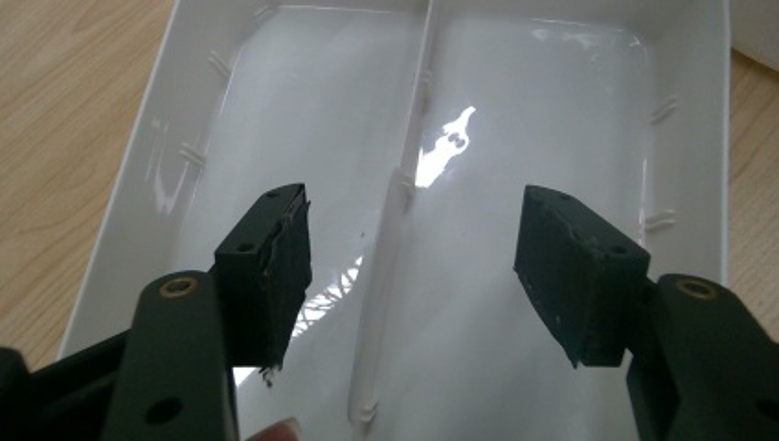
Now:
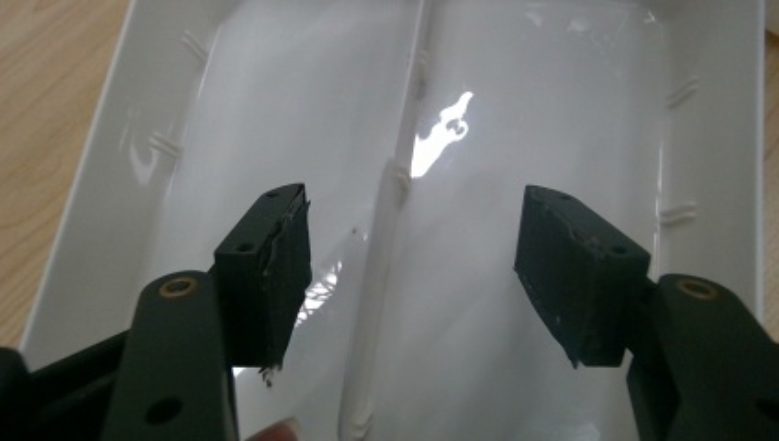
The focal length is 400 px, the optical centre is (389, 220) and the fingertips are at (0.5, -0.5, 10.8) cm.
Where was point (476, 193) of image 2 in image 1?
[476, 201]
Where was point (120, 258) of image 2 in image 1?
[149, 260]
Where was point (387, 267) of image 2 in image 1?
[392, 268]
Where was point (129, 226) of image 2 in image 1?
[157, 230]
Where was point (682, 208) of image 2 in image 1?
[663, 215]
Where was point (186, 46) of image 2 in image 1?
[212, 65]
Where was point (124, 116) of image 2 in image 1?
[157, 129]
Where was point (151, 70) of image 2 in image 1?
[181, 87]
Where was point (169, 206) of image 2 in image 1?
[193, 212]
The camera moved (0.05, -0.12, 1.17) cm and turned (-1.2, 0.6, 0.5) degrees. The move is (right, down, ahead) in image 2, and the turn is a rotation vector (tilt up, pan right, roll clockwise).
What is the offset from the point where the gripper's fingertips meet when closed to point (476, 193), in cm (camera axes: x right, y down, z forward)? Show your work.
In image 1: (476, 201)
Lens distortion: small
Without the rotation = (476, 201) rotated by (1.2, -0.6, -0.5) degrees = (472, 192)
Disparity in x = 472 - 476 = -4 px, too small to triangulate
Estimated depth ~ 12.9 cm
Right of the camera = (x - centre x) * depth / focal length = (476 - 389) * 12.9 / 400 = 2.8 cm
Down from the camera = (y - centre y) * depth / focal length = (193 - 220) * 12.9 / 400 = -0.9 cm
From the fingertips = (right, down, depth) - fingertips = (2.8, -0.9, 12.9) - (0.5, -0.5, 10.8) = (2.3, -0.4, 2.1) cm
If I closed now, would that point be between the fingertips? no
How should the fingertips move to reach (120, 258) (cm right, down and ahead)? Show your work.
In image 1: (149, 260)
Lens distortion: small
Without the rotation = (149, 260) rotated by (1.2, -0.6, -0.5) degrees = (144, 254)
Disparity in x = 144 - 120 = 24 px
Pixels from centre = 144 - 389 = -245 px
Depth = (focal length * move right - pixels from centre * move ahead) / disparity = (400 * 0.05 - (-245) * 1.17) / 24 = (20 - (-286.65)) / 24 = 306.65 / 24 = 12.8 cm
Right of the camera = (x - centre x) * depth / focal length = (120 - 389) * 12.8 / 400 = -8.6 cm
Down from the camera = (y - centre y) * depth / focal length = (258 - 220) * 12.8 / 400 = 1.2 cm
From the fingertips = (right, down, depth) - fingertips = (-8.6, 1.2, 12.8) - (0.5, -0.5, 10.8) = (-9.1, 1.7, 2.0) cm
If I closed now, would that point be between the fingertips? no
